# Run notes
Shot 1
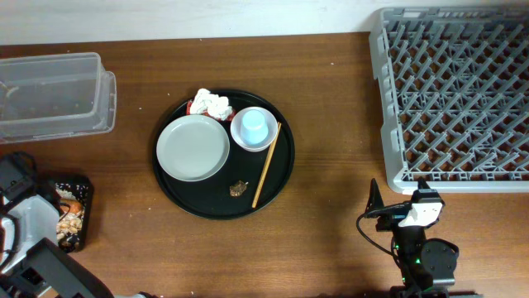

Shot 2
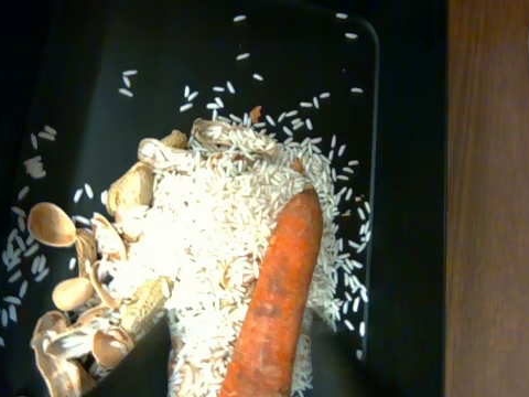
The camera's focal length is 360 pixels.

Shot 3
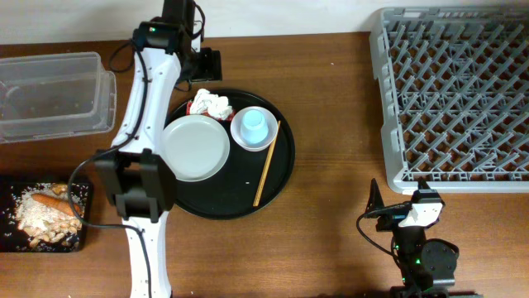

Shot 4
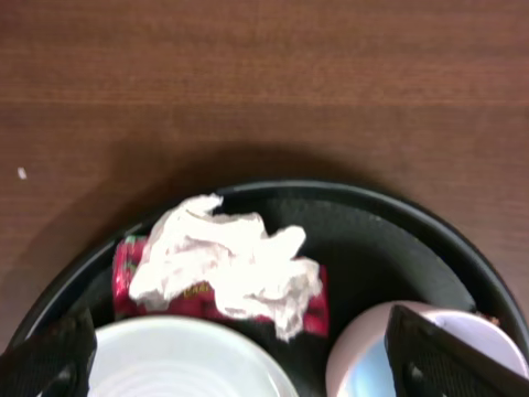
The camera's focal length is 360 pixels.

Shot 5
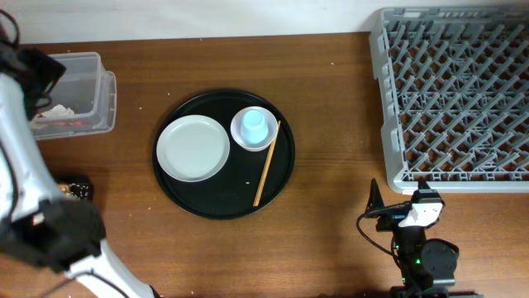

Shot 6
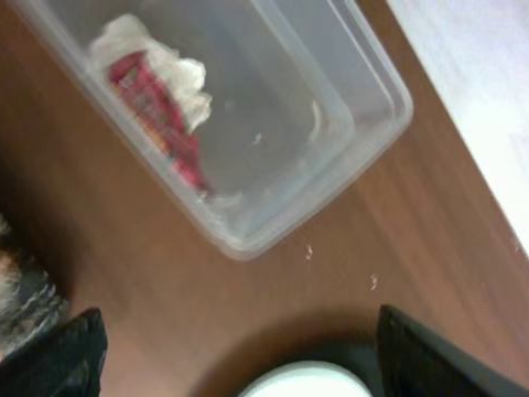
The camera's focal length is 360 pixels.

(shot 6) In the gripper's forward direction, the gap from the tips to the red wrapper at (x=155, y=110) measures 10.4 inches.
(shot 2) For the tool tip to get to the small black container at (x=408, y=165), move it 3.2 inches to the right, 0.4 inches up and 3.7 inches forward.
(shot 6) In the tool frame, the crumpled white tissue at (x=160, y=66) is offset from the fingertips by 3.0 inches to the left, 1.5 inches up and 10.8 inches forward.
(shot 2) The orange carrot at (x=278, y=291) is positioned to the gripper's right.
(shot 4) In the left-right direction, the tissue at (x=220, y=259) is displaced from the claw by 0.5 inches to the left.
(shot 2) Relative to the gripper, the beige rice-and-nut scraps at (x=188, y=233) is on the left.
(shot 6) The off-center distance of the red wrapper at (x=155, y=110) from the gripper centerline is 3.2 inches to the left.
